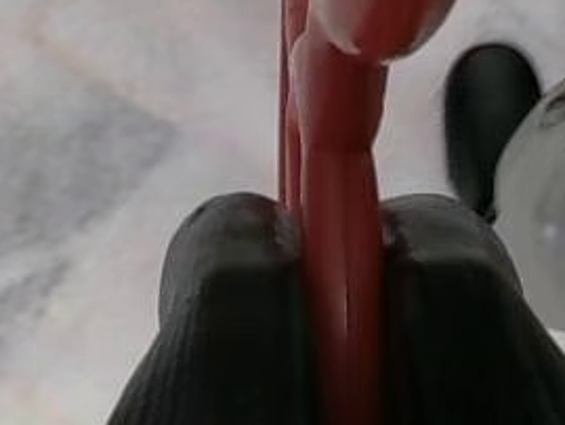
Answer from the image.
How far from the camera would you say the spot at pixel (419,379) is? ~6.5 cm
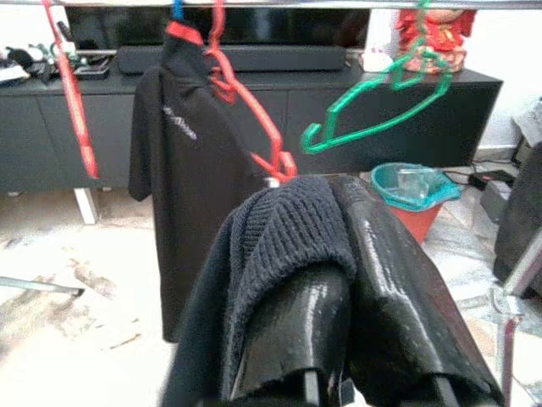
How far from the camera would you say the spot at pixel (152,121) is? ~55.1 cm
